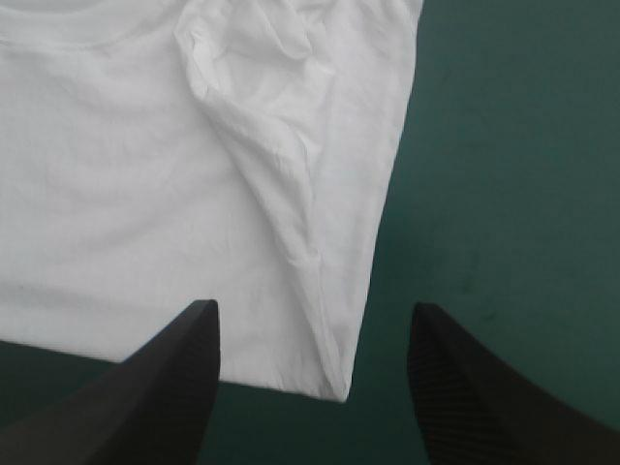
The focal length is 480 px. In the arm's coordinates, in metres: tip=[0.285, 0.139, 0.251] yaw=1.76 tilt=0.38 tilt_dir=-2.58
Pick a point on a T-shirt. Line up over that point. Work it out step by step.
T-shirt: at (199, 147)
Where the gripper would land: (350, 261)
Offset right in the image ≈ -0.093 m
Offset up in the image ≈ 0.067 m
Image right, in the arm's axes = (cos(yaw), sin(yaw)) = (cos(1.76), sin(1.76)) = (-0.188, 0.982)
Image up, in the arm's axes = (-sin(yaw), cos(yaw)) = (-0.982, -0.188)
Move = offset right × image right + offset up × image up = -0.093 × (-0.188, 0.982) + 0.067 × (-0.982, -0.188) = (-0.048, -0.104) m
Goal = tip + move = (0.285, 0.139) + (-0.048, -0.104) = (0.237, 0.035) m
Distance to move = √((-0.048)² + (-0.104)²) = 0.115 m
Lined up before the move (within 0.02 m)? 0.115 ≥ 0.02, so no
